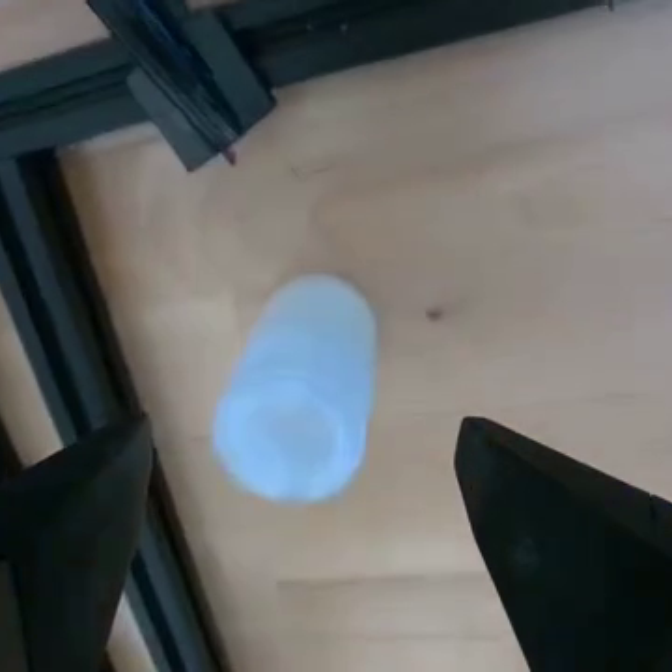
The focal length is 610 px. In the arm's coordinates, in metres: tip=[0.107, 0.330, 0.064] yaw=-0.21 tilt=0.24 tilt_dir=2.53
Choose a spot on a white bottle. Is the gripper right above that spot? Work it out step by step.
White bottle: pixel (295, 389)
Spot straight below the gripper: (314, 425)
Error right in the picture: about -0.004 m
Error up in the picture: about 0.007 m
Picture right, in the arm's axes = (cos(yaw), sin(yaw)) = (cos(-0.21), sin(-0.21)) = (0.978, -0.208)
Picture up, in the arm's axes = (-sin(yaw), cos(yaw)) = (0.208, 0.978)
Move = error right * picture right + error up * picture up = -0.004 * (0.978, -0.208) + 0.007 * (0.208, 0.978) = (-0.002, 0.008) m
Target = tip + move = (0.107, 0.330) + (-0.002, 0.008) = (0.105, 0.338) m
Distance to move = sqrt((-0.002)^2 + 0.008^2) = 0.008 m
Lined up (within 0.02 m)? 0.008 < 0.02, so yes
